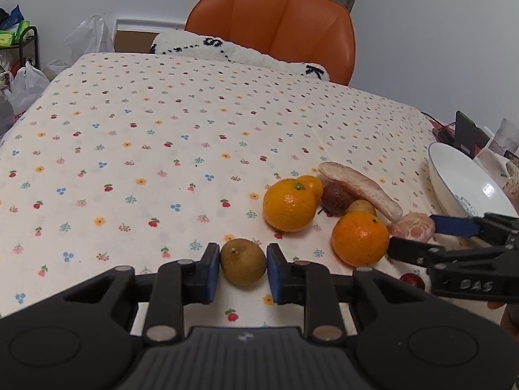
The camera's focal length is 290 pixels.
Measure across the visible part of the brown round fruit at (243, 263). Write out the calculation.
Actual size: about 2.8 cm
Endpoints: (243, 238), (243, 287)
Apparent size = 287 - 238 = 49 px
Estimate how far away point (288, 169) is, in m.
0.263
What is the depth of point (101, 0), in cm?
117.4
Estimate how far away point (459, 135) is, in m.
0.429
